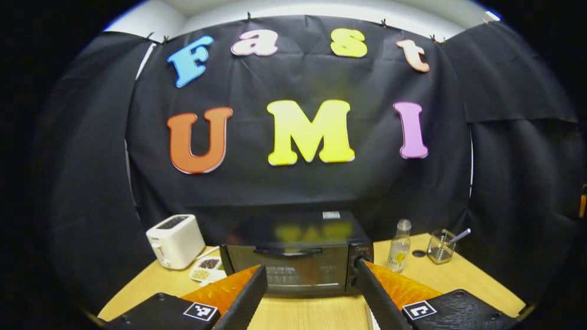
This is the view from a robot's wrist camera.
**am i right that the surface at (358,246) is further from camera than the surface at (226,146)**
nope

**Could you check if the surface at (307,323) is closer to the camera than 200 mm?**
nope

**Estimate how far from the lens the surface at (436,88) is. Use millimeters. Number only.**
676

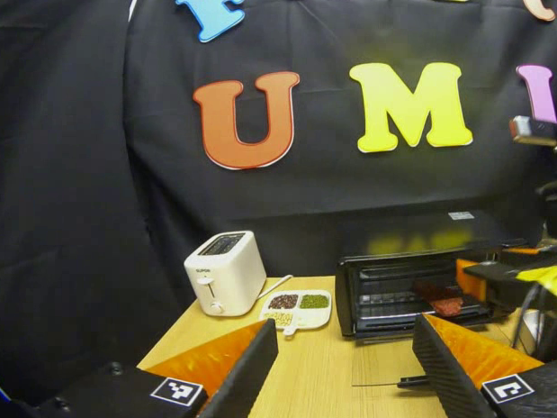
**am i right that the surface at (480,230) is further from camera than the surface at (352,79)**
nope

**Could you check if the surface at (357,207) is closer to the camera than 1100 mm?**
yep

**Estimate how far from the lens the surface at (290,135) is. Use millimeters. Number only.**
737

